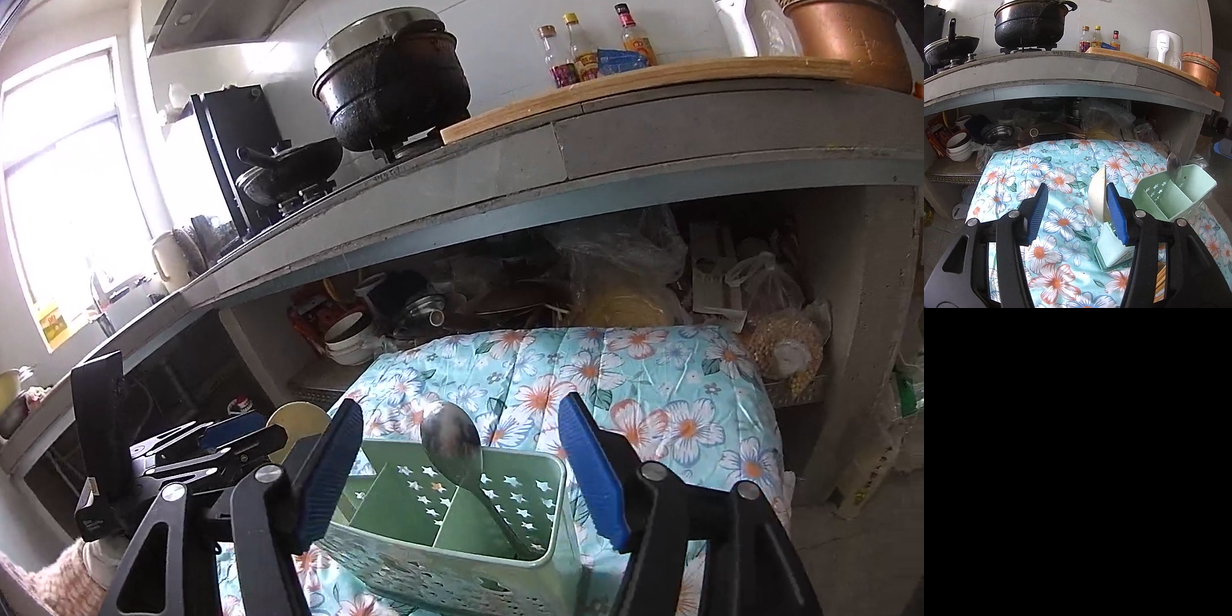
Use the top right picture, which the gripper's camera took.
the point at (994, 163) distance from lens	376 millimetres
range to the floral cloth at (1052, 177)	324 millimetres
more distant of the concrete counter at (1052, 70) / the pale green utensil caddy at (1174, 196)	The concrete counter
